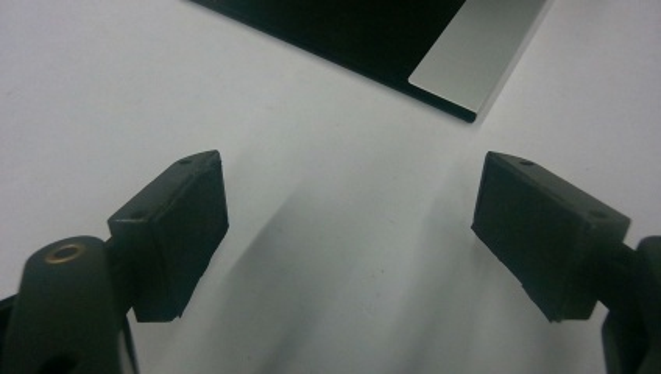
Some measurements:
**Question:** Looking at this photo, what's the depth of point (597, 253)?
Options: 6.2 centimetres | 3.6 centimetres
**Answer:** 6.2 centimetres

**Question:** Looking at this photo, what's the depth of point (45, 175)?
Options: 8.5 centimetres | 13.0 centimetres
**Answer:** 13.0 centimetres

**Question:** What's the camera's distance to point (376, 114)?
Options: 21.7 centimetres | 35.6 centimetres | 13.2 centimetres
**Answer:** 13.2 centimetres

